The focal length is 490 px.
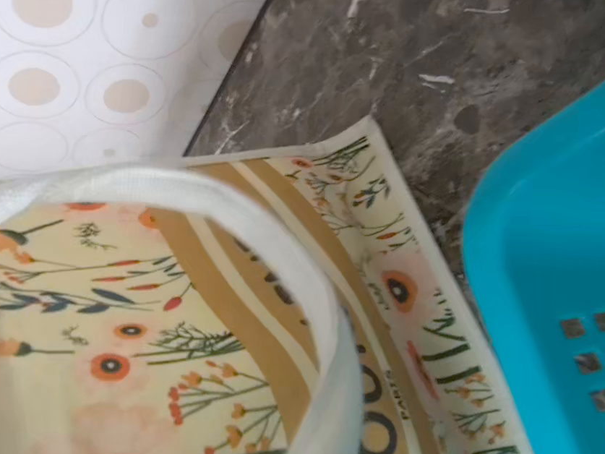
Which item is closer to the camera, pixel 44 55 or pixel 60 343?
pixel 60 343

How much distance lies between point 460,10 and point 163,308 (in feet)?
0.809

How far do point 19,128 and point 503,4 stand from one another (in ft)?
1.751

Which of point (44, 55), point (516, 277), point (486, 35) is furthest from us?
point (44, 55)

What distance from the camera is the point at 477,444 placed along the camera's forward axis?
11.76 inches

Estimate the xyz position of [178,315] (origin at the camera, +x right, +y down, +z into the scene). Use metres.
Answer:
(-0.051, 0.034, 0.193)

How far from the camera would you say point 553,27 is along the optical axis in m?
0.281

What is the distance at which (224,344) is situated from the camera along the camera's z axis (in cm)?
18.9

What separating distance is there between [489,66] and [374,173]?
0.094 m

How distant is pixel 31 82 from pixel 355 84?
1.230 ft

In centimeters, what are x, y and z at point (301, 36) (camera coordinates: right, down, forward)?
(-0.6, -15.7, 44.4)

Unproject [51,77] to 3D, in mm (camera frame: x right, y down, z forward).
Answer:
(-291, -164, 515)

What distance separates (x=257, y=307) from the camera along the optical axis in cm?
21.3

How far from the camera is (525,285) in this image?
7.24 inches

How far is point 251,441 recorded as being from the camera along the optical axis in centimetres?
16.2

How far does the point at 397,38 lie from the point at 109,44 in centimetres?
32.1

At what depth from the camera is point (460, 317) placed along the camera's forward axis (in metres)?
0.319

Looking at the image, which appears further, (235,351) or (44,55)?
(44,55)

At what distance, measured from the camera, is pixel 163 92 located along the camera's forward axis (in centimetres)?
59.9

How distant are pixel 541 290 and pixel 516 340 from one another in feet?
0.061

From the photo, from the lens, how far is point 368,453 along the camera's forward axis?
21.1cm

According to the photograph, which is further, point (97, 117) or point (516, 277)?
point (97, 117)

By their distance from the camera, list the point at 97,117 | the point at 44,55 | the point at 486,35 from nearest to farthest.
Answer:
1. the point at 486,35
2. the point at 44,55
3. the point at 97,117
